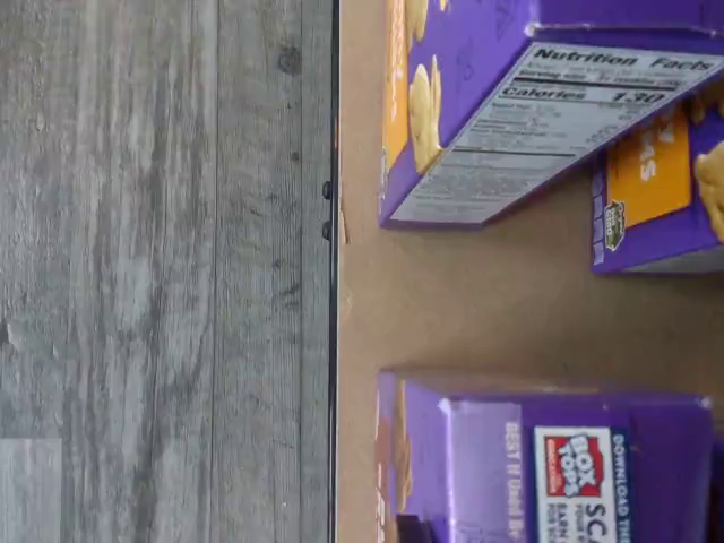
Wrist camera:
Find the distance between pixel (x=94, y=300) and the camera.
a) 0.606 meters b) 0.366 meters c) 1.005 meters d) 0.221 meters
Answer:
b) 0.366 meters
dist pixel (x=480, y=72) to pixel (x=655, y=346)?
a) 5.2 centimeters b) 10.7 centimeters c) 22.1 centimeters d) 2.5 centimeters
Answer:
c) 22.1 centimeters
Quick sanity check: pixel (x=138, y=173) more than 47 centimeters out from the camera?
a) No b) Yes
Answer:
a) No
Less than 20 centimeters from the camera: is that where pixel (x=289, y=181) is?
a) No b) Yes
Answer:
a) No
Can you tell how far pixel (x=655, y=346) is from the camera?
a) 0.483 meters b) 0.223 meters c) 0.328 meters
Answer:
c) 0.328 meters
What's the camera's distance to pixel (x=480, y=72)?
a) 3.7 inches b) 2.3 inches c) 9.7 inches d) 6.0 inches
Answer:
d) 6.0 inches
